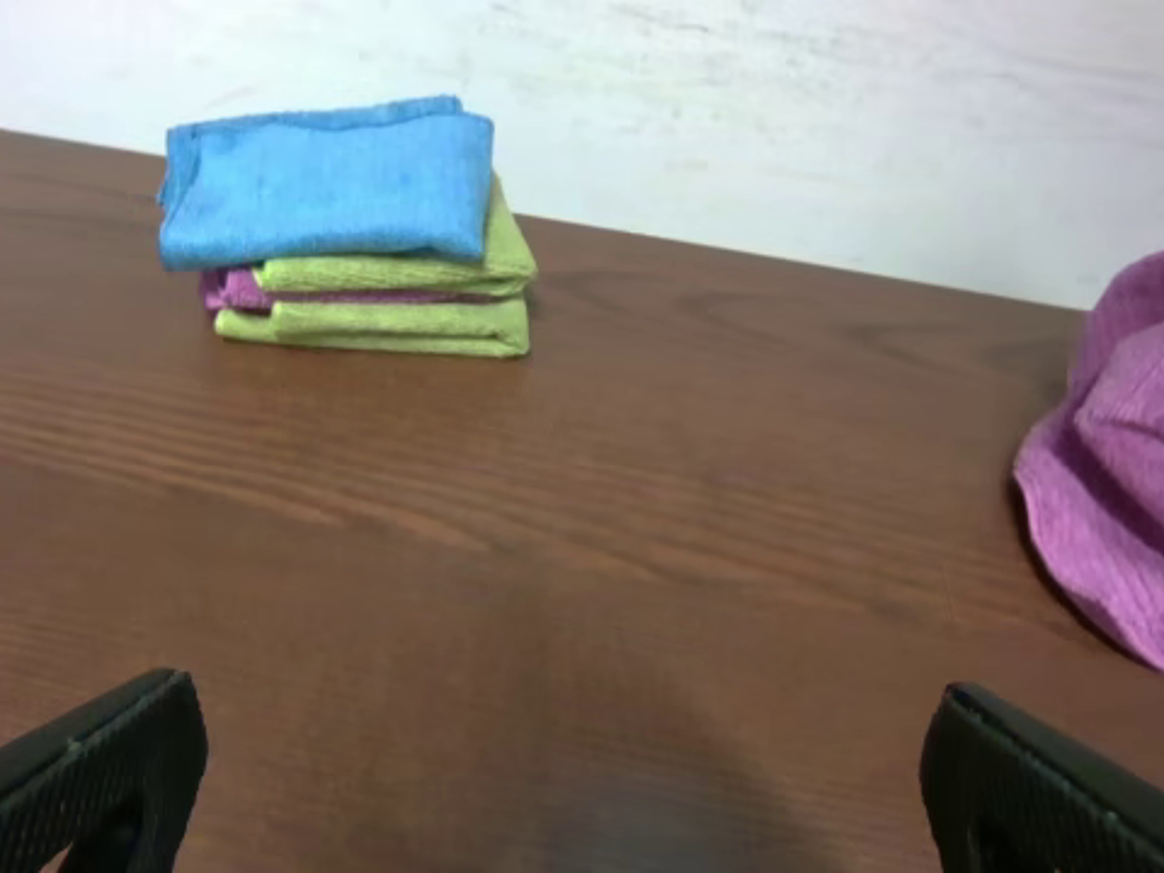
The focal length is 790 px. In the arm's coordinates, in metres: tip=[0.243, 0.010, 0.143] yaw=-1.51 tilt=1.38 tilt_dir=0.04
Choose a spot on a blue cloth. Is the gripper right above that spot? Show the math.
Blue cloth: at (350, 180)
Where the gripper would land: below the picture
Offset right in the picture ≈ -0.101 m
Offset up in the picture ≈ 0.350 m
Picture right, in the arm's axes = (cos(yaw), sin(yaw)) = (cos(-1.51), sin(-1.51)) = (0.061, -0.998)
Picture up, in the arm's axes = (-sin(yaw), cos(yaw)) = (0.998, 0.061)
Move = offset right * picture right + offset up * picture up = -0.101 * (0.061, -0.998) + 0.350 * (0.998, 0.061) = (0.343, 0.122) m
Goal = tip + move = (0.243, 0.010) + (0.343, 0.122) = (0.586, 0.132) m
Length of the move = sqrt(0.343^2 + 0.122^2) = 0.364 m
Lined up (within 0.02 m)? 0.364 >= 0.02, so no
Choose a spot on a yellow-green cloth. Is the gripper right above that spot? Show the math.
Yellow-green cloth: at (437, 328)
Where the gripper would land: below the picture
Offset right in the picture ≈ -0.050 m
Offset up in the picture ≈ 0.322 m
Picture right, in the arm's axes = (cos(yaw), sin(yaw)) = (cos(-1.51), sin(-1.51)) = (0.061, -0.998)
Picture up, in the arm's axes = (-sin(yaw), cos(yaw)) = (0.998, 0.061)
Move = offset right * picture right + offset up * picture up = -0.050 * (0.061, -0.998) + 0.322 * (0.998, 0.061) = (0.318, 0.070) m
Goal = tip + move = (0.243, 0.010) + (0.318, 0.070) = (0.561, 0.080) m
Length of the move = sqrt(0.318^2 + 0.070^2) = 0.326 m
Lined up (within 0.02 m)? 0.326 >= 0.02, so no
